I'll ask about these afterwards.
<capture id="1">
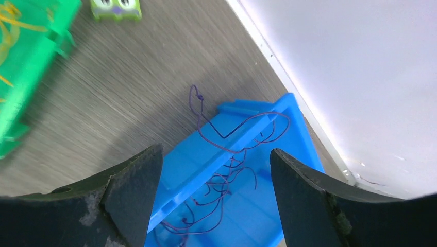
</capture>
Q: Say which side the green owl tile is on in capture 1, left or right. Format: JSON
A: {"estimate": "left"}
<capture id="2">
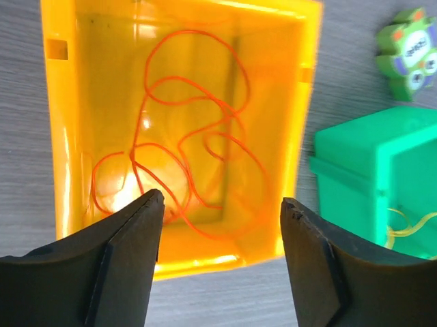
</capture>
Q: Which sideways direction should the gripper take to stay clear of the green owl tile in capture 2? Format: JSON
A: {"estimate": "left"}
